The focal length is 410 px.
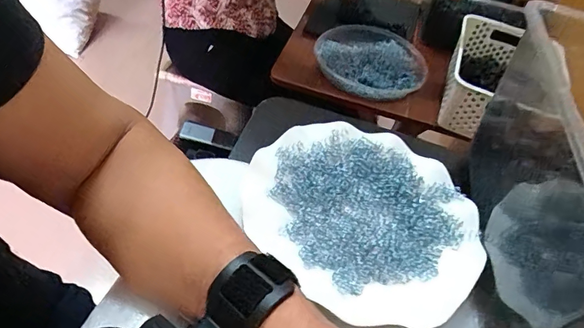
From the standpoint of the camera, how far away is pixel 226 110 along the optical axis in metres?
1.186

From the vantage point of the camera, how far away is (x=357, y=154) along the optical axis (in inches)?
14.68

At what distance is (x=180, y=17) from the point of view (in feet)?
3.302

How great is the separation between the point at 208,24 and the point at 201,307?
0.899m

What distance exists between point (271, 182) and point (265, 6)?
2.998ft

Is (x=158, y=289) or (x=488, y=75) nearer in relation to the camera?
(x=158, y=289)

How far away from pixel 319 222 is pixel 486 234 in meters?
0.134

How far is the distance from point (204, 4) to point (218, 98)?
0.879 ft

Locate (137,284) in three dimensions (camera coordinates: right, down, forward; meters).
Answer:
(-0.097, 0.075, 0.256)

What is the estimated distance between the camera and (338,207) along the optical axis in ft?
1.105

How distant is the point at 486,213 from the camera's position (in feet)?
1.182

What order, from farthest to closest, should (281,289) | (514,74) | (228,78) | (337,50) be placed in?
1. (228,78)
2. (337,50)
3. (514,74)
4. (281,289)

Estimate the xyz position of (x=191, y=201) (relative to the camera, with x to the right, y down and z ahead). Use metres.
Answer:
(-0.063, 0.024, 0.258)

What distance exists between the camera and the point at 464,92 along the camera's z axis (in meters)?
0.755

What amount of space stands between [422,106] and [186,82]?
656 millimetres

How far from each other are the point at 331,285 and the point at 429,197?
0.412 ft

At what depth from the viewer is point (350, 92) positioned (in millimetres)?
853

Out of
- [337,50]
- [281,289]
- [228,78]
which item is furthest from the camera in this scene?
[228,78]

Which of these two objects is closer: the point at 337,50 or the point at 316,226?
the point at 316,226

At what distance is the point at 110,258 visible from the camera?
27.6 centimetres

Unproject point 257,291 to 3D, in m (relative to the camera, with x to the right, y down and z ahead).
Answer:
(-0.017, 0.063, 0.205)

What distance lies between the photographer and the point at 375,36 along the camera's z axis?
0.958m

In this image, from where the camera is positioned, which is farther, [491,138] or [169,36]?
[169,36]
